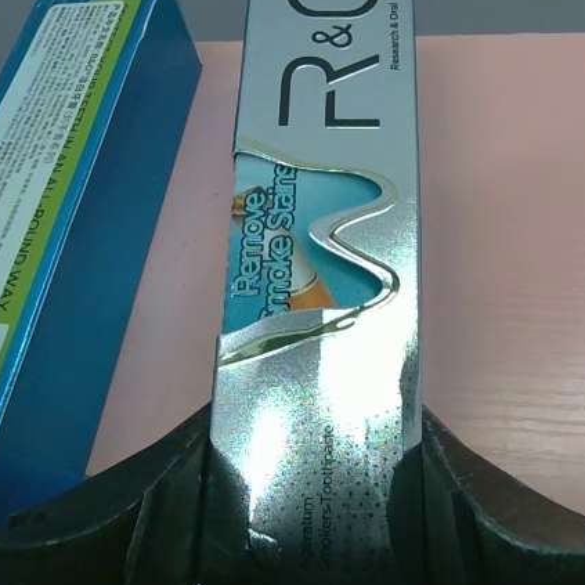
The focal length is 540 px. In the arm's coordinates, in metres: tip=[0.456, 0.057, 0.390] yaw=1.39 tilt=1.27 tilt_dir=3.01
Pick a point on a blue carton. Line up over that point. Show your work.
Blue carton: at (29, 234)
Where the gripper would land: (319, 410)
Error right in the picture ≈ -0.077 m
Error up in the picture ≈ 0.045 m
Picture right, in the arm's axes = (cos(yaw), sin(yaw)) = (cos(1.39), sin(1.39)) = (0.180, 0.984)
Picture up, in the arm's axes = (-sin(yaw), cos(yaw)) = (-0.984, 0.180)
Move = error right × picture right + error up × picture up = -0.077 × (0.180, 0.984) + 0.045 × (-0.984, 0.180) = (-0.058, -0.068) m
Target = tip + move = (0.456, 0.057) + (-0.058, -0.068) = (0.398, -0.011) m
Length of the move = √((-0.058)² + (-0.068)²) = 0.089 m
Lined up already (within 0.02 m)? 0.089 ≥ 0.02, so no
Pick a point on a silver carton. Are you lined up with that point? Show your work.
Silver carton: at (320, 332)
Where the gripper would land: (319, 410)
Error right in the picture ≈ 0.007 m
Error up in the picture ≈ 0.007 m
Picture right, in the arm's axes = (cos(yaw), sin(yaw)) = (cos(1.39), sin(1.39)) = (0.180, 0.984)
Picture up, in the arm's axes = (-sin(yaw), cos(yaw)) = (-0.984, 0.180)
Move = error right × picture right + error up × picture up = 0.007 × (0.180, 0.984) + 0.007 × (-0.984, 0.180) = (-0.006, 0.008) m
Target = tip + move = (0.456, 0.057) + (-0.006, 0.008) = (0.450, 0.065) m
Length of the move = √((-0.006)² + 0.008²) = 0.010 m
Lined up (within 0.02 m)? 0.010 < 0.02, so yes
